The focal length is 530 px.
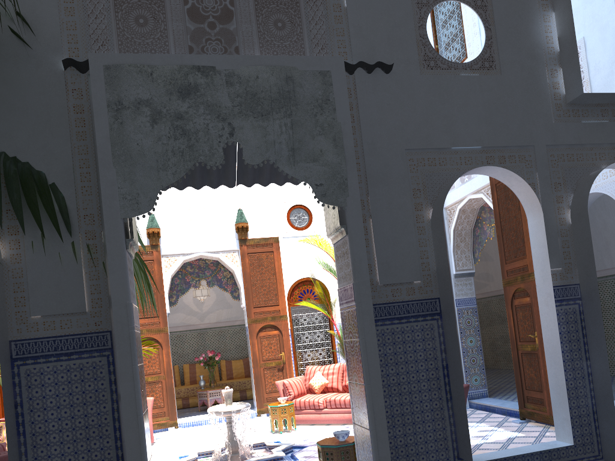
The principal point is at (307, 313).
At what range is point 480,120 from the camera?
3.21m

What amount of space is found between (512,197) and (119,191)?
3.70 metres

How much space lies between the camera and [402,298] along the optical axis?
302cm

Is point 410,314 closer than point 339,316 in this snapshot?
Yes

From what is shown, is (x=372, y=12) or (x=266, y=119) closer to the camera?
(x=266, y=119)

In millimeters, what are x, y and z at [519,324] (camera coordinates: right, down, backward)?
(2003, 103, -4978)

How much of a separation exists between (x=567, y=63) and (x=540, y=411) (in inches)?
114

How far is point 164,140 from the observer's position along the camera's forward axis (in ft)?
8.21

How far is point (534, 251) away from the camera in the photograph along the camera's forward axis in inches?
126

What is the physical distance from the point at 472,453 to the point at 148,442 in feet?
8.83

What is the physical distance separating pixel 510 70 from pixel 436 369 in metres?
1.93

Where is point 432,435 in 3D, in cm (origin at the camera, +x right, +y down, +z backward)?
(72, 70, -301)

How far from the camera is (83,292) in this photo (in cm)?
264

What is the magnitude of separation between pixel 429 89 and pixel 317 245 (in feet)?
13.3

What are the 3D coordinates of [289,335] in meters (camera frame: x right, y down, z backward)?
(-0.26, 0.32, -7.50)

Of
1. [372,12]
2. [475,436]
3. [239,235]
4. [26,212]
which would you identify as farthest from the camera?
[239,235]

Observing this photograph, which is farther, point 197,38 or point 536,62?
point 536,62

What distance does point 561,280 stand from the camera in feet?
10.7

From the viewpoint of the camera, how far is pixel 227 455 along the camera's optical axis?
193 inches

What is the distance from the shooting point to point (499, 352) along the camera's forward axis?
9.47m

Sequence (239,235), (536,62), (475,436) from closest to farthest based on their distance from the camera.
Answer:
(536,62)
(475,436)
(239,235)

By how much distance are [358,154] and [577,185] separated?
4.78ft

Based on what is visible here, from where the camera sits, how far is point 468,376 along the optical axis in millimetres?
6202
